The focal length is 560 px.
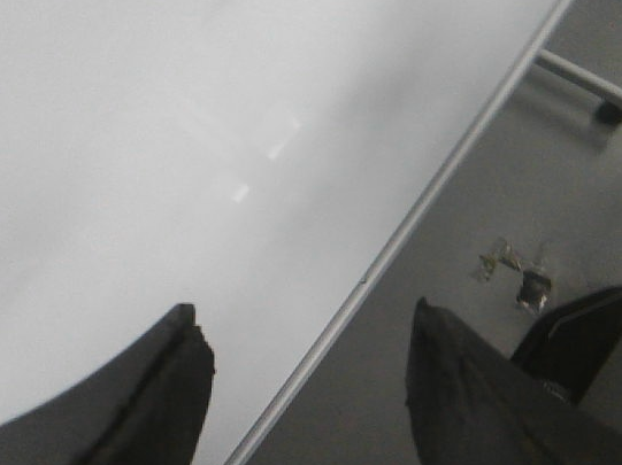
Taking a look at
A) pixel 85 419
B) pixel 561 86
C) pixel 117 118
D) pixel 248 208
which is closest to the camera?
pixel 85 419

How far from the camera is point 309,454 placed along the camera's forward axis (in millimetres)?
1063

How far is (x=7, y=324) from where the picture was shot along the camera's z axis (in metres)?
0.288

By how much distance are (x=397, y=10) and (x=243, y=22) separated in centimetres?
11.9

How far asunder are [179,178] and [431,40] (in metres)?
0.209

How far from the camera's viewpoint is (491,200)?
1146mm

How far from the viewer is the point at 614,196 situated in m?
1.121

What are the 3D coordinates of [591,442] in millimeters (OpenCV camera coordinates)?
(36, 27, 74)

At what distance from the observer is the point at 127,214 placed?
0.999 feet

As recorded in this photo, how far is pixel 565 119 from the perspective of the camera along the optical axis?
1.173 metres

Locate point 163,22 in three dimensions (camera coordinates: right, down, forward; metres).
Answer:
(-0.074, -0.106, 0.282)

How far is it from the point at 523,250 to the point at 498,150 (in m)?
0.215

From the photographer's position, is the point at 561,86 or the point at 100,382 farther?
the point at 561,86

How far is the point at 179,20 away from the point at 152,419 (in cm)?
24.5

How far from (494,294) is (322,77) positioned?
851 millimetres

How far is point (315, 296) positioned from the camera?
418mm

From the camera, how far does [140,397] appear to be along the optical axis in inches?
3.34

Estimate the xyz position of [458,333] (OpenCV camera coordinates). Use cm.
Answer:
(2.8, 1.9, 10.8)

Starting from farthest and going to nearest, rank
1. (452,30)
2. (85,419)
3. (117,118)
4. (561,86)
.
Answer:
(561,86)
(452,30)
(117,118)
(85,419)

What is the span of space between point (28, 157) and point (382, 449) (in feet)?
3.060

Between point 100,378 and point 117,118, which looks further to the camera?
point 117,118

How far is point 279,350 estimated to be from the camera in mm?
416

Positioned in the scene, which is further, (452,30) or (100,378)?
(452,30)
